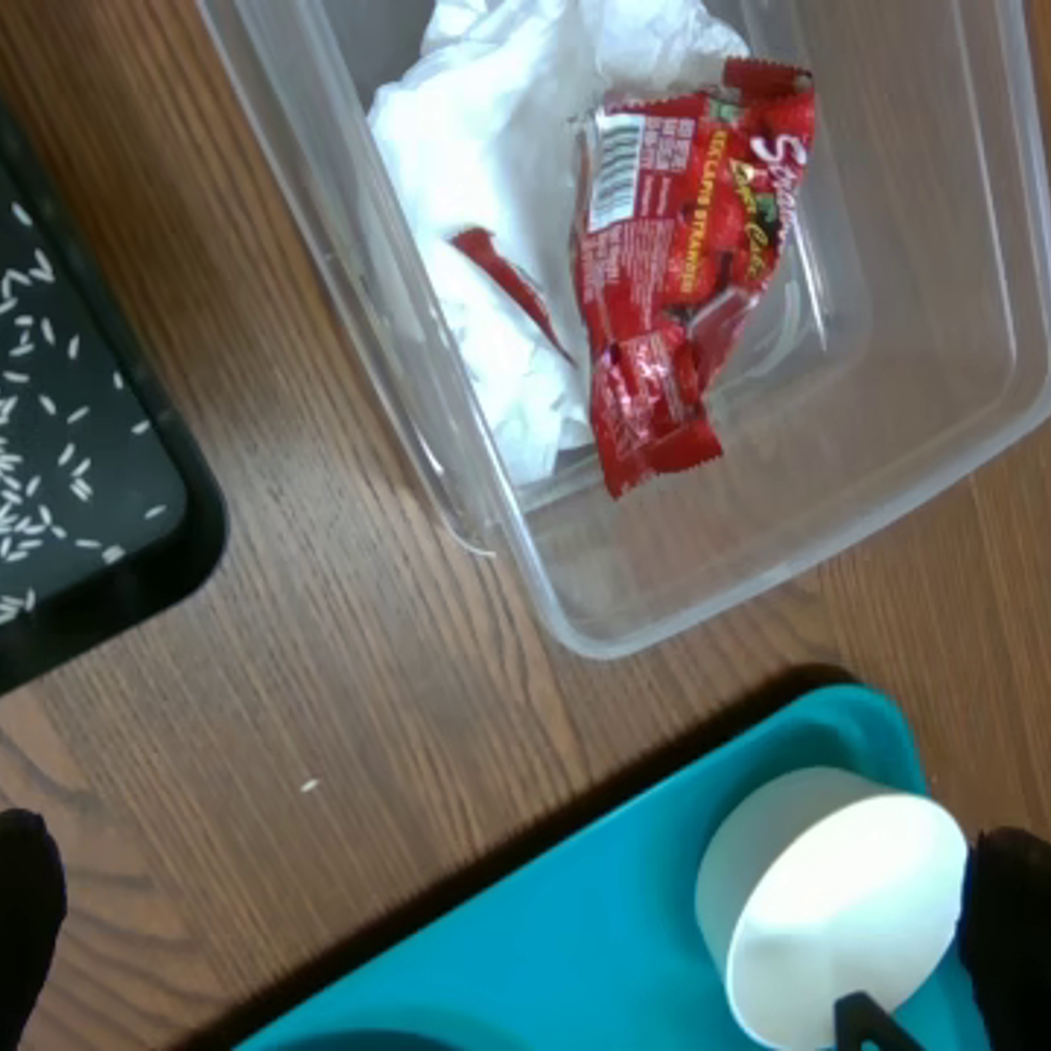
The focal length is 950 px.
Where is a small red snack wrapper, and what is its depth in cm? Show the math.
Pixel: (696, 159)
Edges: (669, 470), (701, 95)
Span in the image = √((701 - 669)² + (470 - 95)²) = 376 px
Real span ≈ 11.2 cm
Depth = focal length × real span / span in the image = 950 × 11.2 / 376 = 28.3 cm
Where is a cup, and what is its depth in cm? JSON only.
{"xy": [833, 871], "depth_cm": 38.3}
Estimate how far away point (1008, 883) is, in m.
0.088
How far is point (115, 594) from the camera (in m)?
0.298
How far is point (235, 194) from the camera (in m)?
0.289
